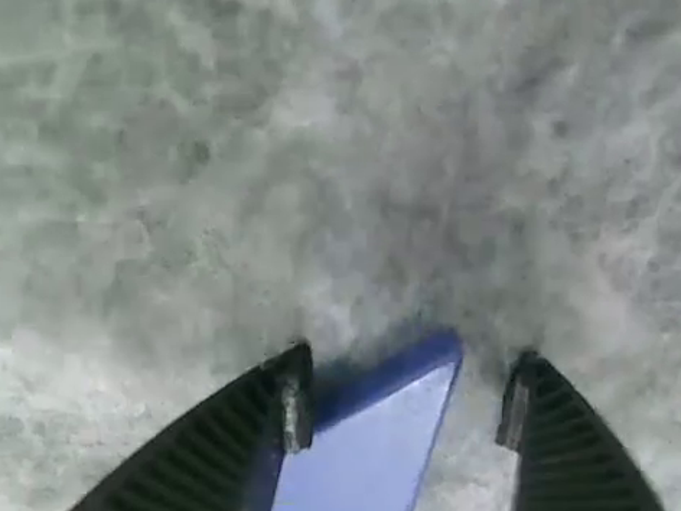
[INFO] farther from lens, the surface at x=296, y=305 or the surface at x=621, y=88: the surface at x=296, y=305
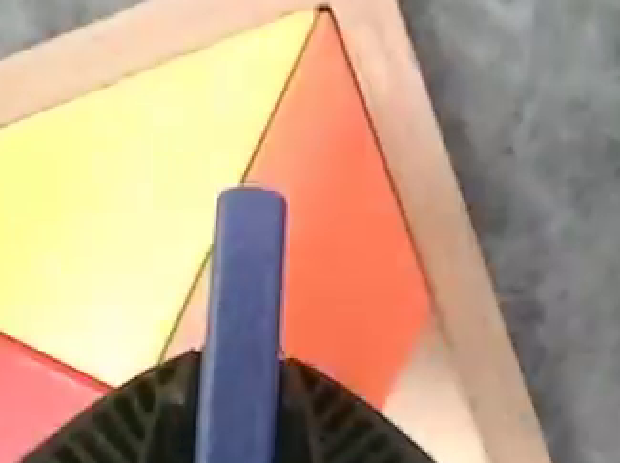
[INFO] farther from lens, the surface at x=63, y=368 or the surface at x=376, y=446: the surface at x=63, y=368
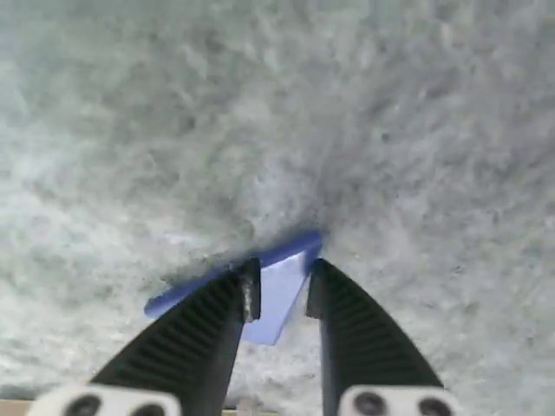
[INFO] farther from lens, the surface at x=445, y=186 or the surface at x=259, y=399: the surface at x=259, y=399
